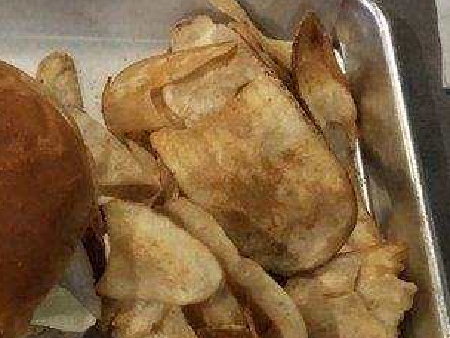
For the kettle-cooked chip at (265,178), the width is 55 millimeters.
